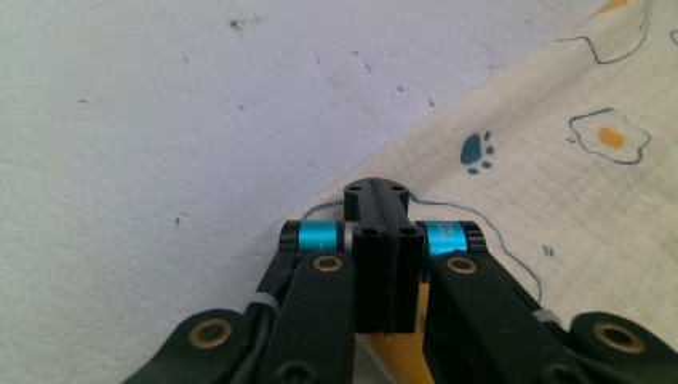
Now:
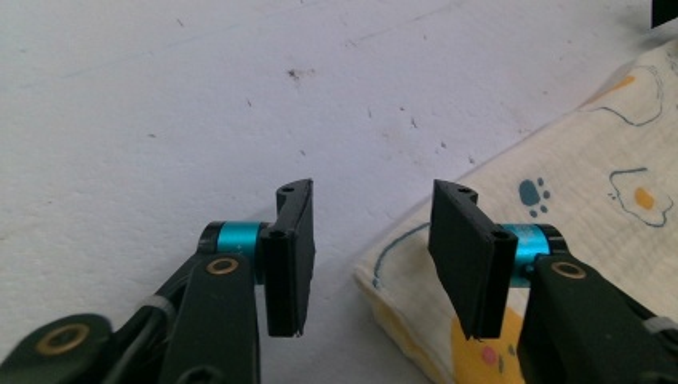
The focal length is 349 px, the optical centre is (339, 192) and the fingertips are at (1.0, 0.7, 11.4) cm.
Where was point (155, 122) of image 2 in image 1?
[86, 87]
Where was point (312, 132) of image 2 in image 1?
[253, 85]
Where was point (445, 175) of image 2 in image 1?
[399, 121]
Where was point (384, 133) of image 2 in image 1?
[333, 81]
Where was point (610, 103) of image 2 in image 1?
[592, 32]
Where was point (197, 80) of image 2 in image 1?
[131, 39]
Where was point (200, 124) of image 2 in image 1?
[133, 85]
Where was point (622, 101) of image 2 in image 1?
[603, 32]
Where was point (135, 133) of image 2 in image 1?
[64, 100]
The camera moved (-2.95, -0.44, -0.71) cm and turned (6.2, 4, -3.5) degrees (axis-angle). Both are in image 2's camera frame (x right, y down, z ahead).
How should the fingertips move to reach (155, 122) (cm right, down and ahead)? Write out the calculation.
In image 1: (86, 87)
Lens distortion: small
Without the rotation = (86, 87) rotated by (-6.2, -4, 3.5) degrees = (61, 106)
Disparity in x = 61 - 155 = -94 px
Pixels from centre = 61 - 339 = -278 px
Depth = (focal length · move right - pixels from centre · move ahead) / disparity = (349 · (-2.95) - (-278) · (-0.71)) / (-94) = (-1029.55 - 197.38) / (-94) = -1226.93 / (-94) = 13.1 cm
Right of the camera = (x - centre x) · depth / focal length = (155 - 339) · 13.1 / 349 = -6.9 cm
Down from the camera = (y - centre y) · depth / focal length = (122 - 192) · 13.1 / 349 = -2.6 cm
Offset = (right, down, depth) - fingertips = (-6.9, -2.6, 13.1) - (1.0, 0.7, 11.4) = (-7.9, -3.3, 1.7) cm
If I closed now, would that point be between the fingertips? no
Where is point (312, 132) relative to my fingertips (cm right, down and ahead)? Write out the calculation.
In image 1: (253, 85)
Lens distortion: small
Without the rotation = (253, 85) rotated by (-6.2, -4, 3.5) degrees = (235, 118)
Disparity in x = 235 - 312 = -77 px
Pixels from centre = 235 - 339 = -104 px
Depth = (focal length · move right - pixels from centre · move ahead) / disparity = (349 · (-2.95) - (-104) · (-0.71)) / (-77) = (-1029.55 - 73.84) / (-77) = -1103.39 / (-77) = 14.3 cm
Right of the camera = (x - centre x) · depth / focal length = (312 - 339) · 14.3 / 349 = -1.1 cm
Down from the camera = (y - centre y) · depth / focal length = (132 - 192) · 14.3 / 349 = -2.5 cm
Offset = (right, down, depth) - fingertips = (-1.1, -2.5, 14.3) - (1.0, 0.7, 11.4) = (-2.1, -3.2, 2.9) cm
If I closed now, would that point be between the fingertips? no
